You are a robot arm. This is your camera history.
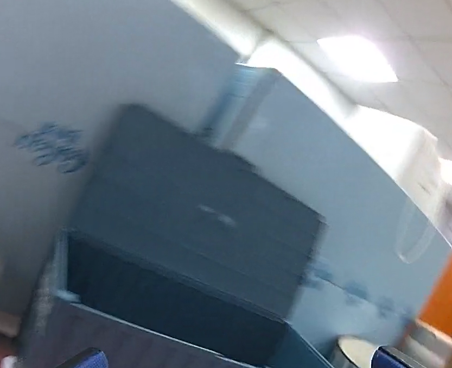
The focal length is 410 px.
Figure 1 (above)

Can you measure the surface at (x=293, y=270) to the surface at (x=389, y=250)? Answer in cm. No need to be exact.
19 centimeters
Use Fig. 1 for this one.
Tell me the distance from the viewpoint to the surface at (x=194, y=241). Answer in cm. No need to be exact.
30 centimeters
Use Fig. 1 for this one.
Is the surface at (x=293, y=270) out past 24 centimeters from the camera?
yes
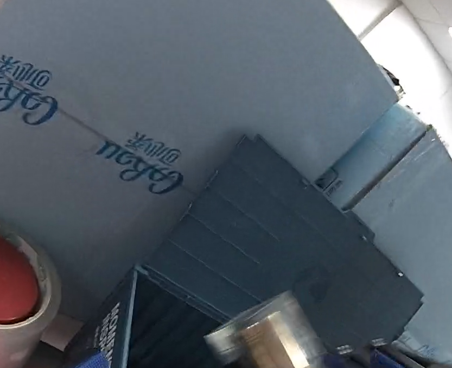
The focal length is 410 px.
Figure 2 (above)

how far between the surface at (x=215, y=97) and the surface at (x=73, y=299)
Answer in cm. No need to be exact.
17 centimeters
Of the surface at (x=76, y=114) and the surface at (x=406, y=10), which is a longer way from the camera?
the surface at (x=406, y=10)
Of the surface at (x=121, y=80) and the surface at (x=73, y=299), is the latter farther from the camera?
yes
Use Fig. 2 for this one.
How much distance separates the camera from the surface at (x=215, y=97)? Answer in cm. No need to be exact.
22 centimeters
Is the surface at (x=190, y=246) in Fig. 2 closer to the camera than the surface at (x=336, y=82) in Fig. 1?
yes
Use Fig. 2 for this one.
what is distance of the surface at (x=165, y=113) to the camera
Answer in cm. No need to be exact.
22 centimeters
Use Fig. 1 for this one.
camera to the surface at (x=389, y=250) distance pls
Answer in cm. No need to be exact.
47 centimeters
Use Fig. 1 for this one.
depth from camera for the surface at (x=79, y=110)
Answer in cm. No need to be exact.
28 centimeters
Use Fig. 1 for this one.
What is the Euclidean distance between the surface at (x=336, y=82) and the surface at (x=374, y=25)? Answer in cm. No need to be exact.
164 centimeters
